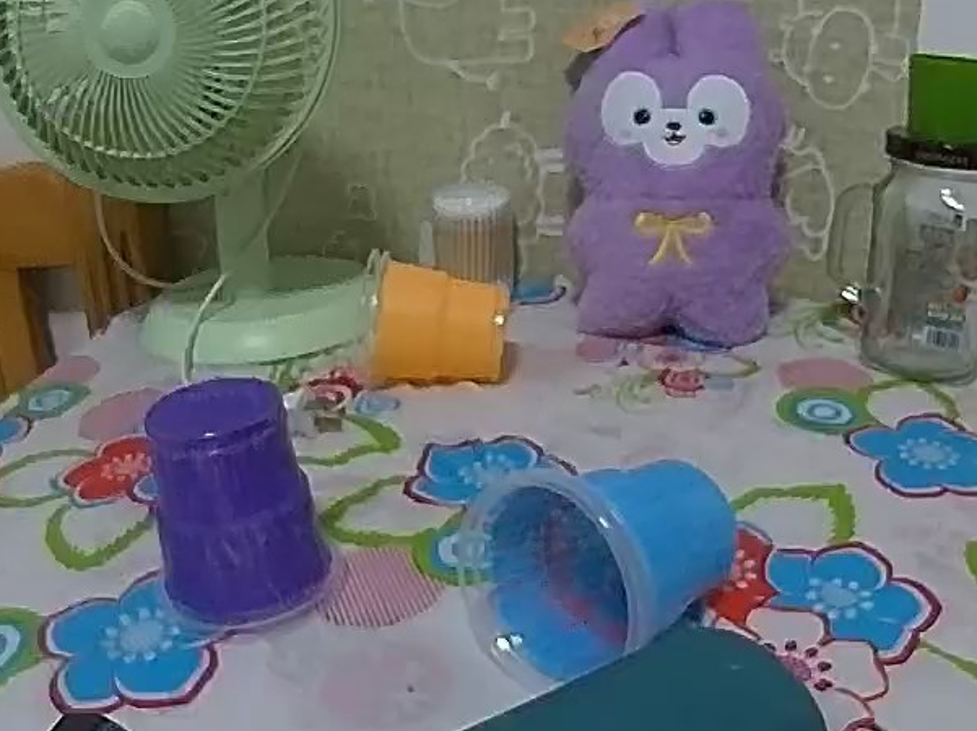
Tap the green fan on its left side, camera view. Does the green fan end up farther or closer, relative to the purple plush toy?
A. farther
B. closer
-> B.
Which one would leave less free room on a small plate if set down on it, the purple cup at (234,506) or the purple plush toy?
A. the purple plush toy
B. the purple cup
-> A.
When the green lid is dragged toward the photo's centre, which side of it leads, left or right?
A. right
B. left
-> B.
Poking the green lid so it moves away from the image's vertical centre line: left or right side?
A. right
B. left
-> B.
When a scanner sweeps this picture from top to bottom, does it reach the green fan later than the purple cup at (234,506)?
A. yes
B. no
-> B.
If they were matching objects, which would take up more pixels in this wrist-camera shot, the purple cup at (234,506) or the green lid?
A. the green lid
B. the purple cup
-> B.
